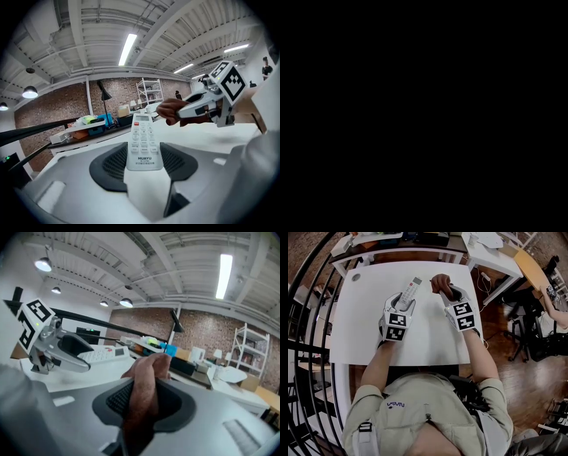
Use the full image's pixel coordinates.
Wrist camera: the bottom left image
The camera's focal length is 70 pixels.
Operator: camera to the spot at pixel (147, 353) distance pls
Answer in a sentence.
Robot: The spot at pixel (147, 353) has a depth from the camera of 29.4 inches.
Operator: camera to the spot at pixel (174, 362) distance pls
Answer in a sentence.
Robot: The spot at pixel (174, 362) has a depth from the camera of 22.3 inches.
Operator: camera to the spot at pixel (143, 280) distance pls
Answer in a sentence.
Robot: The spot at pixel (143, 280) has a depth from the camera of 94.0 inches.
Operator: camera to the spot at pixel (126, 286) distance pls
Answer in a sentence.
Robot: The spot at pixel (126, 286) has a depth from the camera of 92.6 inches.
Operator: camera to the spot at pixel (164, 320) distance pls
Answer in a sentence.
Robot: The spot at pixel (164, 320) has a depth from the camera of 118.1 inches.
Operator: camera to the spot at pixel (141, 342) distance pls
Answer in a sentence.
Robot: The spot at pixel (141, 342) has a depth from the camera of 32.1 inches.
